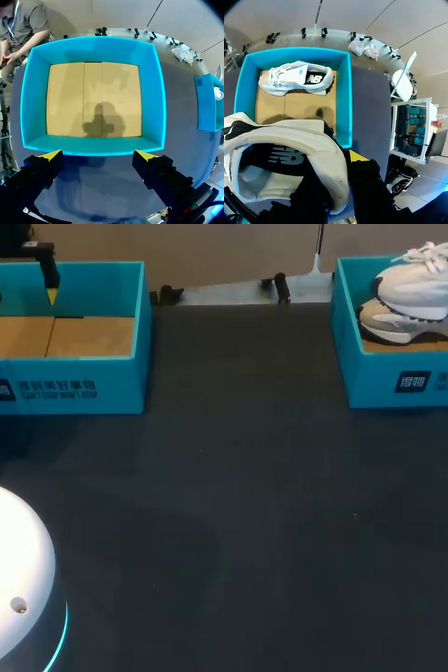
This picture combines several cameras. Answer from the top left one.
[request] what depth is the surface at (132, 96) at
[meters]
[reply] 0.352
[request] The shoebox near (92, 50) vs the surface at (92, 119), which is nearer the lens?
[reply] shoebox near (92, 50)
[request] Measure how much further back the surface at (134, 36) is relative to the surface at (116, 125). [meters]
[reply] 0.865
